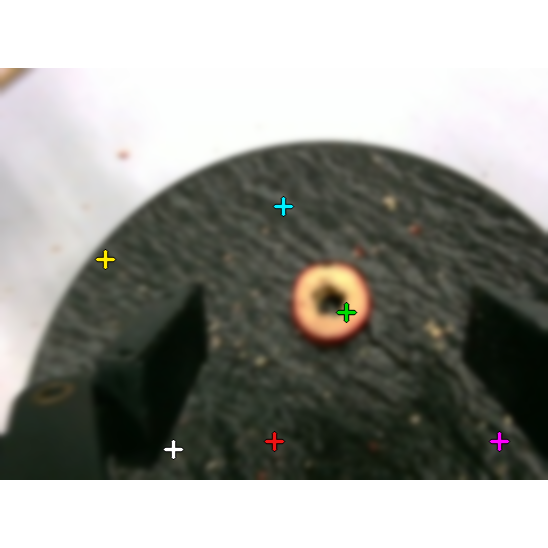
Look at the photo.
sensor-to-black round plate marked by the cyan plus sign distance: 15 centimetres
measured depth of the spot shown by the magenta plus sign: 12 centimetres
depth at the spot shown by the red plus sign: 14 centimetres
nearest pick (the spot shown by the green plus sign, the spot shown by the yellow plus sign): the spot shown by the green plus sign
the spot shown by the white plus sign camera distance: 14 centimetres
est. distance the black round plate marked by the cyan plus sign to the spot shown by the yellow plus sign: 7 centimetres
